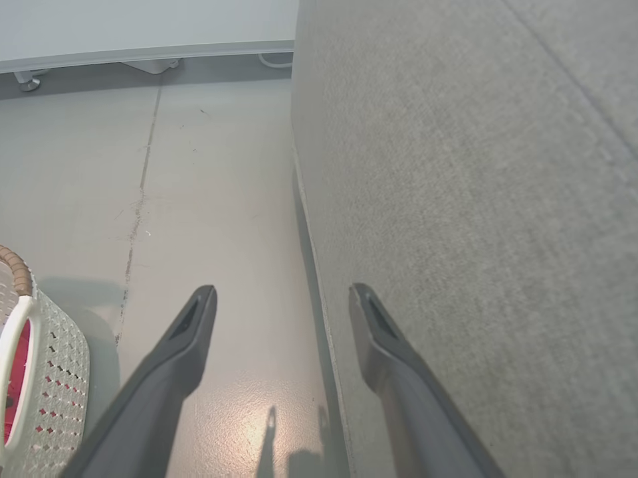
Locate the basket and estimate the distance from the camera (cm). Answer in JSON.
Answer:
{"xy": [58, 371], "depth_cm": 24.2}

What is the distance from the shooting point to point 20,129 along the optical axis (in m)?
0.519

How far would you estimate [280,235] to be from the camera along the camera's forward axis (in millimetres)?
447

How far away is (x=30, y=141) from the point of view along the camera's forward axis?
50.9cm

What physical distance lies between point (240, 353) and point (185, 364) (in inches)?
12.15

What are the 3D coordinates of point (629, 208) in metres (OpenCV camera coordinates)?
(0.069, -0.007, 0.079)

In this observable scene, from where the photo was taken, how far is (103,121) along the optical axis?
1.788 ft

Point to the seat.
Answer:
(484, 199)

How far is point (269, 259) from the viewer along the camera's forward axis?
426mm

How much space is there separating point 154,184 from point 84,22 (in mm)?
273

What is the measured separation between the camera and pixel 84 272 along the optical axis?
396 mm

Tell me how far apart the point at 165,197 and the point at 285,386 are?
12.49 inches

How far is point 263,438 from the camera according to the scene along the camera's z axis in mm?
325

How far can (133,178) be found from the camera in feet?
1.587

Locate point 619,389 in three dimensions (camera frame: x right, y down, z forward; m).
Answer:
(0.065, 0.033, 0.076)

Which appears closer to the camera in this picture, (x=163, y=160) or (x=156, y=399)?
(x=156, y=399)

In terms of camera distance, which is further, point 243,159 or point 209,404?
point 243,159

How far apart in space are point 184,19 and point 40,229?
39.4 cm

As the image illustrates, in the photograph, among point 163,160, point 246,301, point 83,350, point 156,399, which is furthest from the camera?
point 163,160
